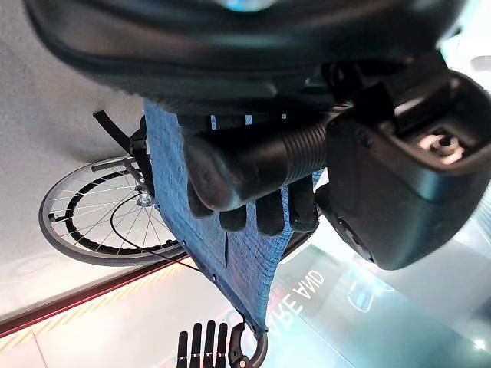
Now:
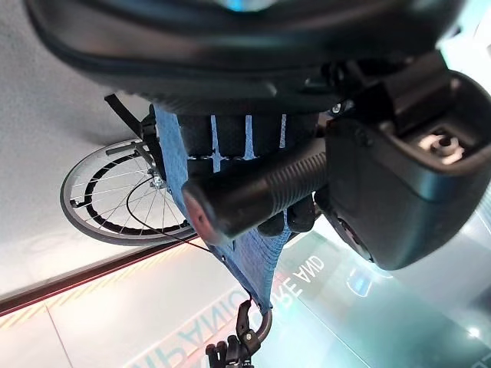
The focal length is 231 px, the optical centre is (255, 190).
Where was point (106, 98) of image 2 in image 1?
[95, 115]
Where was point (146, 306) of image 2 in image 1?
[138, 330]
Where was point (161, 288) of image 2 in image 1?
[155, 310]
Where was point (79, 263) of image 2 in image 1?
[68, 285]
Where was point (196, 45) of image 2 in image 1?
on the gripper
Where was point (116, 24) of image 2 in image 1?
on the gripper
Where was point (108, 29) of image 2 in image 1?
on the gripper
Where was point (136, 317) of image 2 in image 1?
[128, 342]
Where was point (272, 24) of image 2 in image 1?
on the gripper
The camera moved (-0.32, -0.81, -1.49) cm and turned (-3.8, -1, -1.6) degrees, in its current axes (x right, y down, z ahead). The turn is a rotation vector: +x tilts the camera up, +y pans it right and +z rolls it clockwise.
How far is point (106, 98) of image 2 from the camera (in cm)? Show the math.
Match in image 1: (95, 115)
Lens distortion: small
Without the rotation = (95, 115) rotated by (3.8, 1, 1.6) degrees = (99, 94)
Disparity in x = 99 - 106 = -7 px, too small to triangulate
Depth by eye ≈ 76.6 cm
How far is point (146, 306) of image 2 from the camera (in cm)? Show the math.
Match in image 1: (138, 330)
Lens distortion: small
Without the rotation = (138, 330) rotated by (3.8, 1, 1.6) degrees = (144, 306)
Disparity in x = 144 - 146 = -2 px, too small to triangulate
Depth by eye ≈ 121.6 cm
